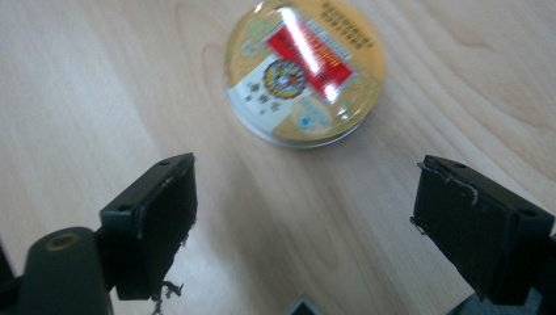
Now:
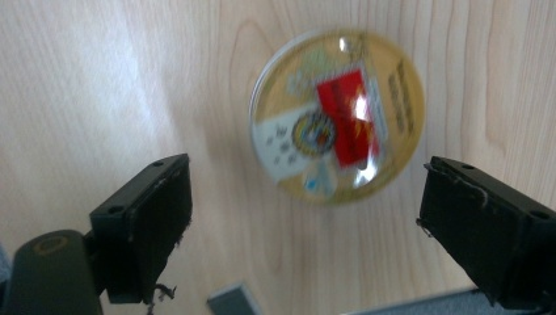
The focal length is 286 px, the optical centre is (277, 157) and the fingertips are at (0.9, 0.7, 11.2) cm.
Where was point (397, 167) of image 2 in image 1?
[378, 78]
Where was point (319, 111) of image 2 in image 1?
[278, 59]
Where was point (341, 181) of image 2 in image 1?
[331, 109]
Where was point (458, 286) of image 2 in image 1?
out of view
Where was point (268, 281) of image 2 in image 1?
[333, 284]
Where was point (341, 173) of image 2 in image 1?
[327, 102]
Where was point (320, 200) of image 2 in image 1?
[321, 132]
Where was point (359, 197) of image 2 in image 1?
[358, 116]
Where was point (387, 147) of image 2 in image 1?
[357, 65]
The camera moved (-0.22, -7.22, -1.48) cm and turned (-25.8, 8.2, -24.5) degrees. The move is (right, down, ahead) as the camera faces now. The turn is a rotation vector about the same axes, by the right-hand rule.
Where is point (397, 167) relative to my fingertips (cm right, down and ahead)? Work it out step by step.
Match in image 1: (378, 78)
Lens distortion: small
Without the rotation = (378, 78) rotated by (25.8, -8.2, 24.5) degrees = (408, -23)
Disparity in y = -23 − 167 = -190 px
Pixels from centre = -23 − 157 = -180 px
Depth = (focal length × move down − pixels from centre × move ahead) ÷ disparity = (286 × (-7.22) − (-180) × (-1.48)) ÷ (-190) = (-2064.92 − 266.4) ÷ (-190) = -2331.32 ÷ (-190) = 12.3 cm
Right of the camera = (x − centre x) × depth ÷ focal length = (397 − 277) × 12.3 ÷ 286 = 5.2 cm
Down from the camera = (y − centre y) × depth ÷ focal length = (167 − 157) × 12.3 ÷ 286 = 0.4 cm
From the fingertips = (right, down, depth) − fingertips = (5.2, 0.4, 12.3) − (0.9, 0.7, 11.2) = (4.3, -0.3, 1.1) cm
Would the fingertips close on that exact spot? maybe
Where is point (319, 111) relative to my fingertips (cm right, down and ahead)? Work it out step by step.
Match in image 1: (278, 59)
Lens distortion: small
Without the rotation = (278, 59) rotated by (25.8, -8.2, 24.5) degrees = (318, -117)
Disparity in y = -117 − 111 = -228 px
Pixels from centre = -117 − 157 = -274 px
Depth = (focal length × move down − pixels from centre × move ahead) ÷ disparity = (286 × (-7.22) − (-274) × (-1.48)) ÷ (-228) = (-2064.92 − 405.52) ÷ (-228) = -2470.44 ÷ (-228) = 10.8 cm
Right of the camera = (x − centre x) × depth ÷ focal length = (319 − 277) × 10.8 ÷ 286 = 1.6 cm
Down from the camera = (y − centre y) × depth ÷ focal length = (111 − 157) × 10.8 ÷ 286 = -1.7 cm
From the fingertips = (right, down, depth) − fingertips = (1.6, -1.7, 10.8) − (0.9, 0.7, 11.2) = (0.7, -2.4, -0.4) cm
Would the fingertips close on that exact spot? no
